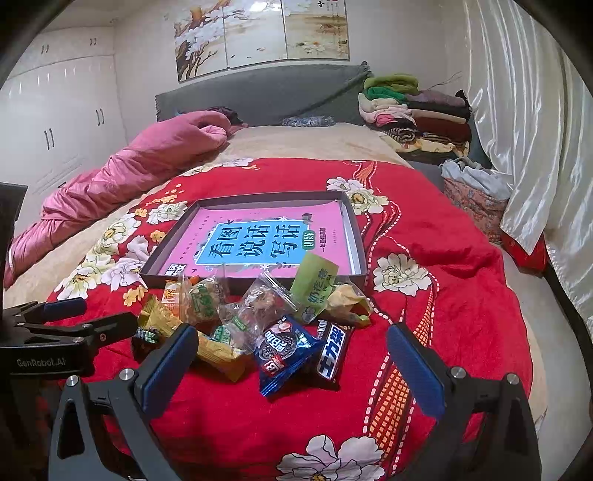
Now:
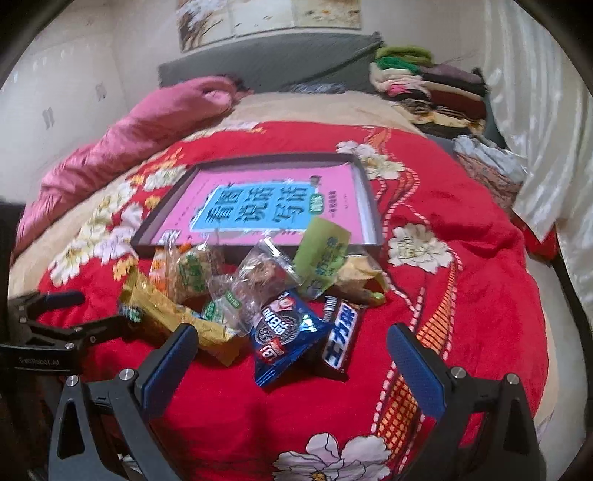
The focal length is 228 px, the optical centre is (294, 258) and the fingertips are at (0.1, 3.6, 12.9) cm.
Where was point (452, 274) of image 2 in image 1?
[431, 296]
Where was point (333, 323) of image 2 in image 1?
[325, 341]
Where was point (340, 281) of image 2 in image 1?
[330, 307]
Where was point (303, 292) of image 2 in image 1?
[298, 317]
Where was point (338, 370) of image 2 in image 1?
[331, 380]
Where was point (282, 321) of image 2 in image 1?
[282, 341]
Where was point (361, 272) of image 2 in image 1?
[347, 298]
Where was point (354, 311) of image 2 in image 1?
[342, 331]
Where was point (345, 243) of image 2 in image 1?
[334, 275]
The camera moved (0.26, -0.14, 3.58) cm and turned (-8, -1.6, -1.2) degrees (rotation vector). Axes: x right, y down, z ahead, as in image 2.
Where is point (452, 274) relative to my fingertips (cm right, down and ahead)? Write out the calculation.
Same point in image 1: (431, 296)
Lens distortion: too large to triangulate
Depth by eye ≈ 19.9 cm
Right of the camera ≈ 16.8 cm
Down from the camera ≈ 1.7 cm
From the fingertips = (right, down, depth) − fingertips = (16.8, 1.7, 19.9) − (0.1, 3.6, 12.9) = (16.7, -1.9, 7.0) cm
Between the fingers? no
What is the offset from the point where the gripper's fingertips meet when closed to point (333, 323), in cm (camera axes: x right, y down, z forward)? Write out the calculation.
Same point in image 1: (325, 341)
Lens distortion: too large to triangulate
Depth by eye ≈ 17.2 cm
Right of the camera ≈ 3.1 cm
Down from the camera ≈ 5.1 cm
From the fingertips = (right, down, depth) − fingertips = (3.1, 5.1, 17.2) − (0.1, 3.6, 12.9) = (3.0, 1.5, 4.3) cm
Between the fingers? no
